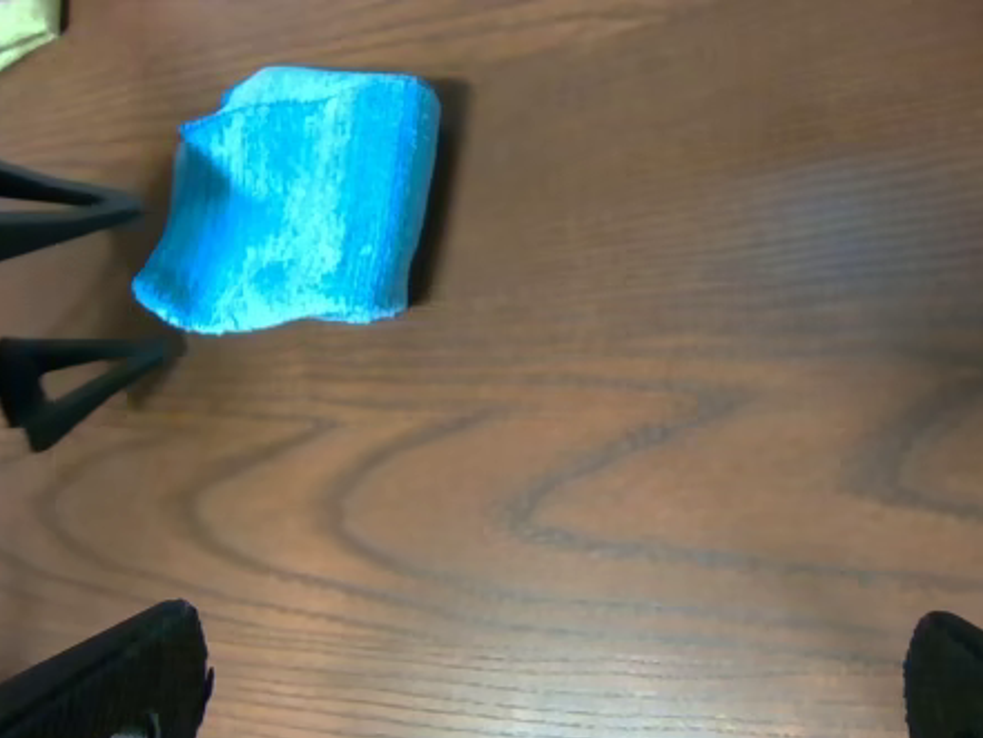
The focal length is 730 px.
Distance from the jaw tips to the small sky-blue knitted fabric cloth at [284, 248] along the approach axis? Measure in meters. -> About 0.265 m
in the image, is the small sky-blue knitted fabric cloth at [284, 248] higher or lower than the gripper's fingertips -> Higher
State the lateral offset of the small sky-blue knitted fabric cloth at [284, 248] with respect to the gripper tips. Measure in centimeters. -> Left by 12.6 cm
